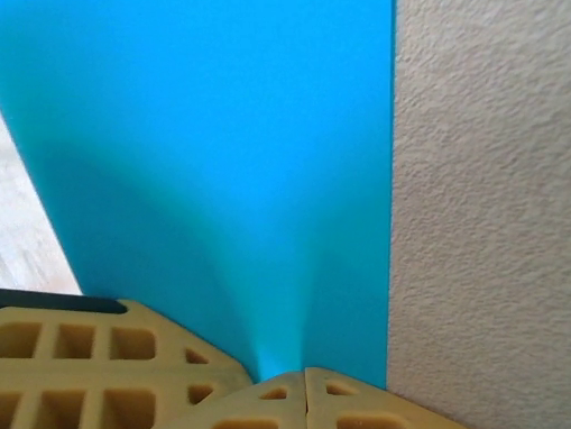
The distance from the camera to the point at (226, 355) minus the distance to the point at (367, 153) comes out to 4.5 cm.
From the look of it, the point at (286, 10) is 6.3 cm from the camera.
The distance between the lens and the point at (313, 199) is 7.2 cm.
